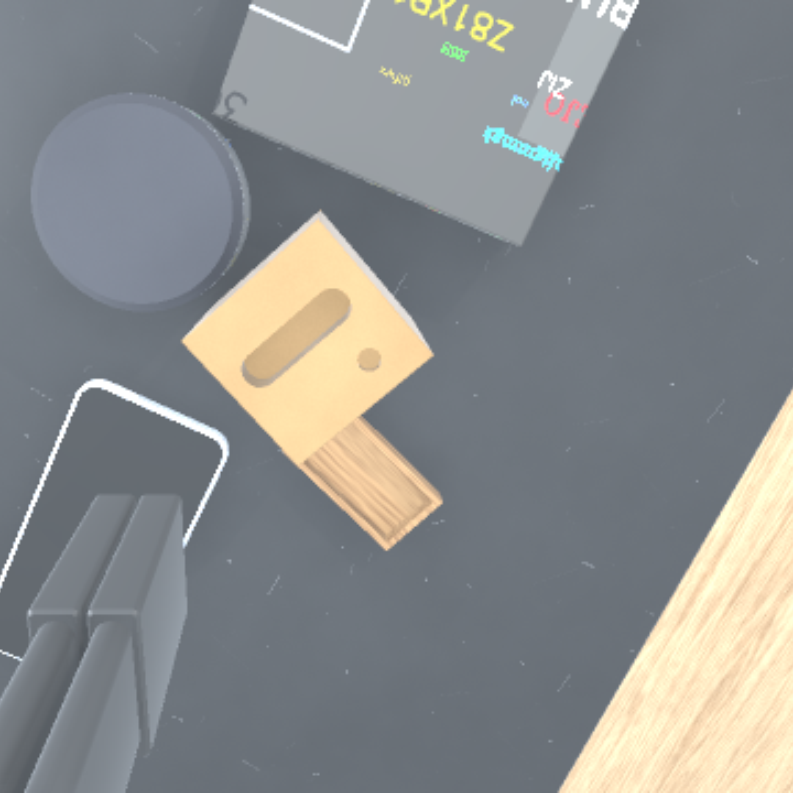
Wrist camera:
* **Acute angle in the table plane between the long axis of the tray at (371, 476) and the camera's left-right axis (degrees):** 47
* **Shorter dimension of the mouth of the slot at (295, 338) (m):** 0.013
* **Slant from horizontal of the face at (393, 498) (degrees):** 0
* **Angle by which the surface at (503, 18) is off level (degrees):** 0
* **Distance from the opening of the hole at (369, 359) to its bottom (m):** 0.004
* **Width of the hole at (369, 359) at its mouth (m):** 0.009
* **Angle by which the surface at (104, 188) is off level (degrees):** 0
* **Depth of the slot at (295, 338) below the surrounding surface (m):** 0.012
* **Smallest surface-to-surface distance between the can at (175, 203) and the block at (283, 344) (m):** 0.007
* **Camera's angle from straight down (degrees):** 17
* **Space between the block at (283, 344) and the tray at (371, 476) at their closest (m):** 0.004
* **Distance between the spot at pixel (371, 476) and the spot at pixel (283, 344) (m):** 0.107
